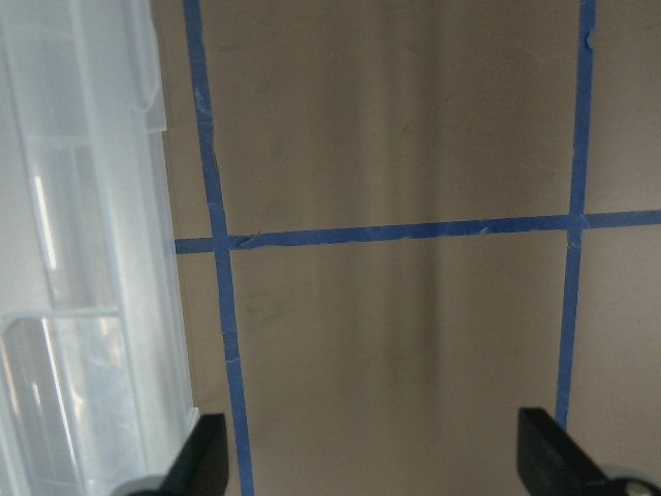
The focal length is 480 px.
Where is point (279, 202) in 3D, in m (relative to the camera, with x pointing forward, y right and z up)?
(0.313, -0.035, 0.030)

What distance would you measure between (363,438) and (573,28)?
0.311 meters

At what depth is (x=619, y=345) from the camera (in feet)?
1.141

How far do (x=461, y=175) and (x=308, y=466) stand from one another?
0.241 m

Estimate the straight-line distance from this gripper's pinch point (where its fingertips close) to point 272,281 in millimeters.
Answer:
178

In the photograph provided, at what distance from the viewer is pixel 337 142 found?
0.306 m

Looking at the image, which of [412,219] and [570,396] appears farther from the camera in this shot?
[570,396]

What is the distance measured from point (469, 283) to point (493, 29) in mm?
163

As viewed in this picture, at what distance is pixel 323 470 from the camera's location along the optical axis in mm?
365

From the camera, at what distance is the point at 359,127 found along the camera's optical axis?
30.4 centimetres

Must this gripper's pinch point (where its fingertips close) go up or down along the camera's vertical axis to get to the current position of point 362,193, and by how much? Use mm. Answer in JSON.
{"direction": "up", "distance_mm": 93}

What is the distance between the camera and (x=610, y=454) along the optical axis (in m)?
0.371

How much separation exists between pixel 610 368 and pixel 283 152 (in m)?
0.283

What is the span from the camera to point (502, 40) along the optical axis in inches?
11.59

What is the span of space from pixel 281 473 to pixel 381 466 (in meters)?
0.076

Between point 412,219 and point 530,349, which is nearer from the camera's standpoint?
point 412,219

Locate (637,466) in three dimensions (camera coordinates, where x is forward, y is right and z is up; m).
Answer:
(0.374, 0.240, -0.172)

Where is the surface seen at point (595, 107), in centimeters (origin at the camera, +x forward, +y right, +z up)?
(30.6, 16.8, 9.0)

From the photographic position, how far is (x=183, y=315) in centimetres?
32.8

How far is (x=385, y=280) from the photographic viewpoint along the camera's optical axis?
329 millimetres

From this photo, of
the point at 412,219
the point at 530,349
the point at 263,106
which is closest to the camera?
the point at 263,106

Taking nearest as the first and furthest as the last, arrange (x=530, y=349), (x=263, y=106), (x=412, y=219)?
(x=263, y=106)
(x=412, y=219)
(x=530, y=349)

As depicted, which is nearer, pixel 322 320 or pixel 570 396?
pixel 322 320

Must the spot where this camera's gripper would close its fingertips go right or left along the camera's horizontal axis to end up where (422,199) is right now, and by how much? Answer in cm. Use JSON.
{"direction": "right", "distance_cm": 4.8}

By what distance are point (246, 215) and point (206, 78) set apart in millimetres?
88

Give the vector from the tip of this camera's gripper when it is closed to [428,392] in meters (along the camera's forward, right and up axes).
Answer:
(0.191, 0.058, -0.048)

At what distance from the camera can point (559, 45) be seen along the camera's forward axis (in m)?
0.296
